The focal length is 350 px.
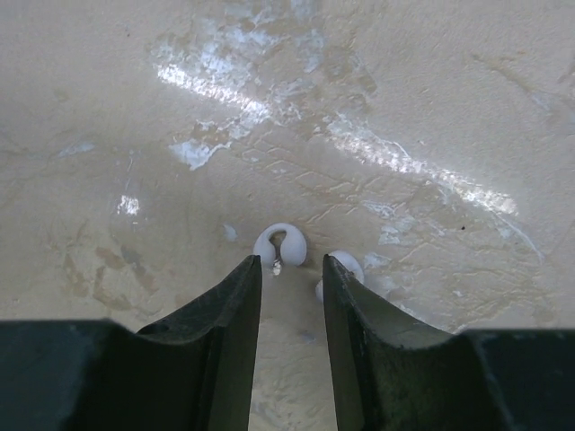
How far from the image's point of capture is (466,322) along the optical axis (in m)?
0.18

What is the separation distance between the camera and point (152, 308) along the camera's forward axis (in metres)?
0.20

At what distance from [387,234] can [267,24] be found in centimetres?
12.6

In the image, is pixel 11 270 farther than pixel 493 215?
Yes

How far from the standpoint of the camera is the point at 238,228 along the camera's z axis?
19.1 centimetres

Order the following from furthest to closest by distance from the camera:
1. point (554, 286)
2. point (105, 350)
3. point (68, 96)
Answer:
1. point (68, 96)
2. point (554, 286)
3. point (105, 350)

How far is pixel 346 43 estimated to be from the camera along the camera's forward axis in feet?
0.58

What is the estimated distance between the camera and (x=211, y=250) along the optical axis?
0.637 feet

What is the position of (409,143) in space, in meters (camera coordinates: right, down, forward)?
(0.058, -0.039, 0.178)

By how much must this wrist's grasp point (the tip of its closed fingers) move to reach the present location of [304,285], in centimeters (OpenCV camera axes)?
(0.6, 1.6, 4.0)

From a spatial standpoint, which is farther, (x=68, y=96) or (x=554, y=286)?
(x=68, y=96)

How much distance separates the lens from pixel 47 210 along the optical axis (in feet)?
0.67

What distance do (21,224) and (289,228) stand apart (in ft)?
0.53

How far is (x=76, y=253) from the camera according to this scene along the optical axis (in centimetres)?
20.4

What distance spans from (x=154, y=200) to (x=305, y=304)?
101mm

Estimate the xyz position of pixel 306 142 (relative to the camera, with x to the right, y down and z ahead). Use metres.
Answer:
(0.006, -0.041, 0.184)

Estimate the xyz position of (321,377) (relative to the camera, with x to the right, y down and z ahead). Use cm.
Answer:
(1.4, 8.5, 19.1)

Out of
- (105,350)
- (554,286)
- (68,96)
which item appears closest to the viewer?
(105,350)

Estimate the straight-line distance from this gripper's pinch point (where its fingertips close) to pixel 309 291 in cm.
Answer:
4.5

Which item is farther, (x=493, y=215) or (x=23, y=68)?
(x=23, y=68)

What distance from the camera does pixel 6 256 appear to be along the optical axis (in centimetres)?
21.0

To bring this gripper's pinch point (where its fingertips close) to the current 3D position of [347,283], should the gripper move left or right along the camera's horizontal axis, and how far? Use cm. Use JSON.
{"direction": "right", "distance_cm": 1.7}

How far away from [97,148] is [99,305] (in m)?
0.09

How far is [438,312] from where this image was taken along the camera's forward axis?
181 mm

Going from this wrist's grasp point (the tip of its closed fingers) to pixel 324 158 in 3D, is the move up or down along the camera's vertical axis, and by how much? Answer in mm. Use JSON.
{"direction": "up", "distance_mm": 50}

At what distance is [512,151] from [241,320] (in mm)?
157

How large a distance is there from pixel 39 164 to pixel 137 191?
63 millimetres
